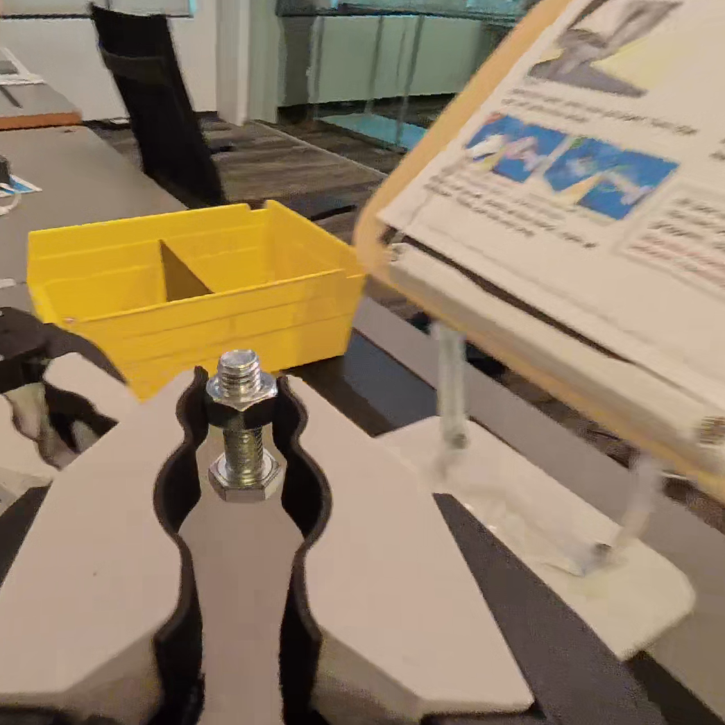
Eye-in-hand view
(1) hey which is further back, point (623, 295) or point (123, 504)
Solution: point (623, 295)
(2) What is the true 3D distance from point (714, 343) to point (84, 431) (millimeters)?
Solution: 284
(3) Say how far point (623, 295) is from point (603, 384). Use millimeters.
Solution: 57
(4) Between point (105, 721) and point (714, 343), which is at greater depth?
Solution: point (714, 343)
(5) Identify the one closer to the camera: point (417, 353) or point (603, 384).
Solution: point (603, 384)
(6) I want to know how far point (105, 721) is from point (123, 504). Use millimeters.
Solution: 37
(7) How far is point (84, 431) from where the picture was taken (millimeters)?
Solution: 257
